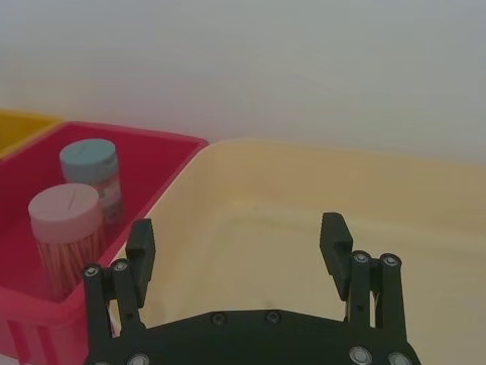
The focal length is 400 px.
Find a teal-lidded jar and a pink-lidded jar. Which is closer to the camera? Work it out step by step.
Teal-lidded jar: at (89, 160), depth ~ 34.4 cm
Pink-lidded jar: at (66, 214), depth ~ 27.5 cm
Compare the depths: 27.5 < 34.4
Answer: pink-lidded jar
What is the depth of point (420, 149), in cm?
38.8
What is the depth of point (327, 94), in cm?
39.1
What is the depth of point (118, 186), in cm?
37.3
